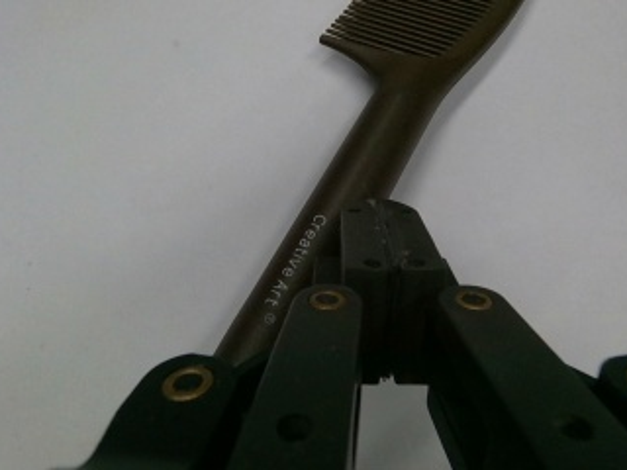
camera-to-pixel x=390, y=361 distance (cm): 8.0
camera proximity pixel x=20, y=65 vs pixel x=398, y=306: pixel x=398, y=306
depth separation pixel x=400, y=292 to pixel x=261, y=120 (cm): 6.1
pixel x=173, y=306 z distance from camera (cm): 11.8
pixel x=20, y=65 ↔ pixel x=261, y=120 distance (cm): 8.6
